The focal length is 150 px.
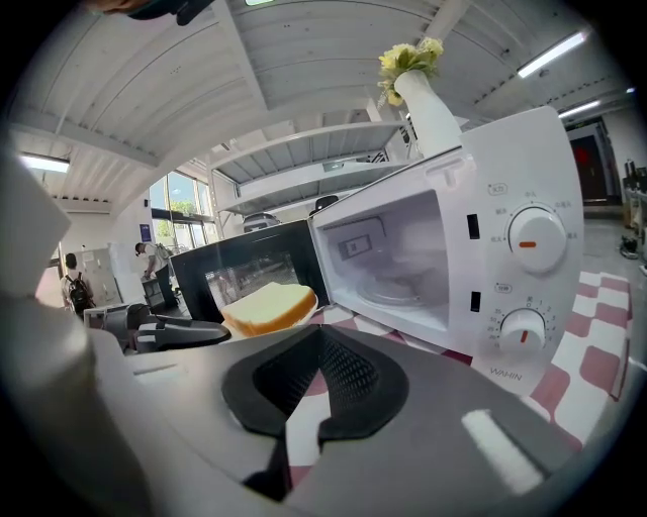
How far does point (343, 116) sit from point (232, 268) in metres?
3.542

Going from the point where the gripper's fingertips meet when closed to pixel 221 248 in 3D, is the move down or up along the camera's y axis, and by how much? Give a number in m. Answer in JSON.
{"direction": "up", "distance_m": 0.055}

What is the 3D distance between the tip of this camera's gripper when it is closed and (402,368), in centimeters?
6.9

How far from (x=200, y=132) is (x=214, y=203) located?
4.616 ft

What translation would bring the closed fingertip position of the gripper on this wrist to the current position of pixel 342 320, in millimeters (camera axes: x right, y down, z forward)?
(55, 110, 223)

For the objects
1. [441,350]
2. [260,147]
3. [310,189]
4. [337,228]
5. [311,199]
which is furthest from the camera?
[311,199]

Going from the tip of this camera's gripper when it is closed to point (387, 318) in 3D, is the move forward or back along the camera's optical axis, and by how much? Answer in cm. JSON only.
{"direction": "forward", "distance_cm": 13.2}

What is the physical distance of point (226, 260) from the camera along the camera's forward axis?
1.035 ft

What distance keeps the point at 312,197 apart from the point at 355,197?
158.5 centimetres

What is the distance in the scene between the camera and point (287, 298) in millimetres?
184

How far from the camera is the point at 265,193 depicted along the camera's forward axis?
45.54 inches

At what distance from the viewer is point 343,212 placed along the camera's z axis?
26.4cm

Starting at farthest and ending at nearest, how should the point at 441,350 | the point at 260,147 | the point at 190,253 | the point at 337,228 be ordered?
the point at 260,147
the point at 337,228
the point at 190,253
the point at 441,350

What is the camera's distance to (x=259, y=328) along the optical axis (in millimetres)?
139

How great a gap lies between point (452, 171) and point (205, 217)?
258.02 inches

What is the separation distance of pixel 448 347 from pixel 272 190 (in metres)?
1.308

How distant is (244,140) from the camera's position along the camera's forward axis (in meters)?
3.132

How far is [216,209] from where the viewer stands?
3.726 ft

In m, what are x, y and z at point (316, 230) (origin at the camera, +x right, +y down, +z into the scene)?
(-0.010, -0.047, 0.368)

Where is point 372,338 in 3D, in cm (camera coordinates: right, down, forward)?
(3.2, 5.5, 8.4)

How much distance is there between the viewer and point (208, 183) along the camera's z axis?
1110 mm

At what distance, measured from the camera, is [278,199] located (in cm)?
143.1

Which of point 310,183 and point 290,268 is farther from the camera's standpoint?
point 310,183

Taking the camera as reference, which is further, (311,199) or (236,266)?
(311,199)

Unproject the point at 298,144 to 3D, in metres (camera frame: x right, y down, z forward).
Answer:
(-0.206, -0.968, 1.234)

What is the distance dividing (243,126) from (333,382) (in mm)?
2463
